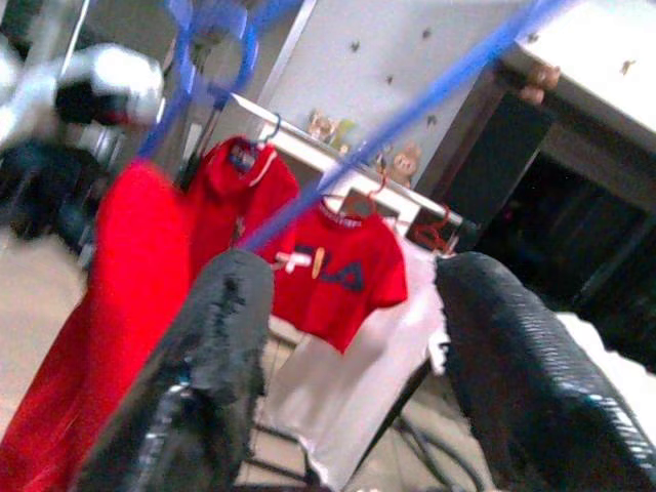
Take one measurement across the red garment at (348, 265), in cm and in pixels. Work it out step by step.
True span ≈ 31.7 cm
Edges: (312, 333), (376, 215)
Span in pixels = √((376 − 312)² + (333 − 215)²) = 134 px
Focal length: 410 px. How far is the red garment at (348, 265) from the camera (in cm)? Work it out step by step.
Depth = focal length × true span / span in pixels = 410 × 31.7 / 134 = 97.0 cm
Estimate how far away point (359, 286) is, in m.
0.939
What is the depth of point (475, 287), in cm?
8.3
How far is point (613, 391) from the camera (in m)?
0.058
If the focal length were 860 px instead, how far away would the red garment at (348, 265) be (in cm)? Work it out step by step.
Depth = focal length × true span / span in pixels = 860 × 31.7 / 134 = 203.4 cm
